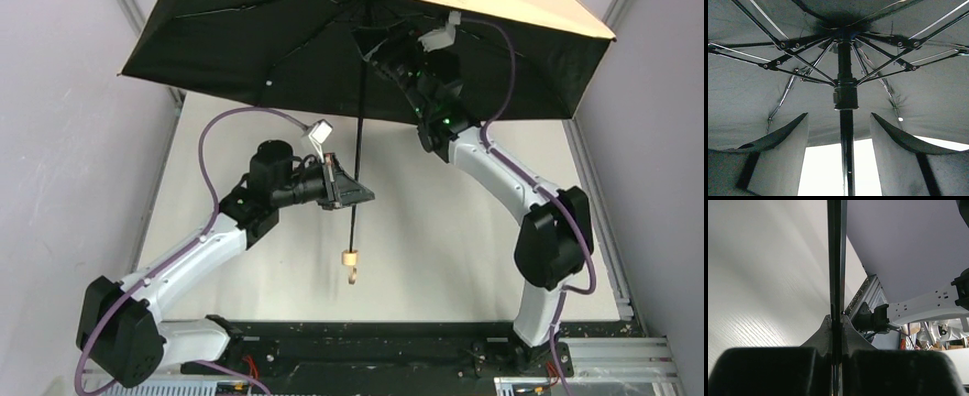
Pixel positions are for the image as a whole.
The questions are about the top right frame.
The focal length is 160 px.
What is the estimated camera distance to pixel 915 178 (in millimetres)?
64

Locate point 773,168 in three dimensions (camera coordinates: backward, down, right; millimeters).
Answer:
(-72, 33, -31)

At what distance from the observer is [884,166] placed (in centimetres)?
10.5

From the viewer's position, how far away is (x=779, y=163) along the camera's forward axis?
0.078 m

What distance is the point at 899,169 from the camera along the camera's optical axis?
0.258 ft

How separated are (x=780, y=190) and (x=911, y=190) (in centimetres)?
6.3

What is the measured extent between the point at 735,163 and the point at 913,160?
6.4 centimetres

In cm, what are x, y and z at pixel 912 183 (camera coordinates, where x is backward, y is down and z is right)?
(-6.6, 3.7, 3.1)

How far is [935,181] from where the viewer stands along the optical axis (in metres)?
0.052

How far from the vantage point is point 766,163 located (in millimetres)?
65

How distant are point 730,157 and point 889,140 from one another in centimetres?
7.8

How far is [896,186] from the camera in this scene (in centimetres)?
8.4

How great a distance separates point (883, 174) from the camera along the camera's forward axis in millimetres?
107

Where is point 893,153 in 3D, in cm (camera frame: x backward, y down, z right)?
(-8.8, 3.2, 3.0)

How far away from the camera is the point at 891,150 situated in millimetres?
91

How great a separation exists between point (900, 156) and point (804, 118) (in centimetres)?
7.8
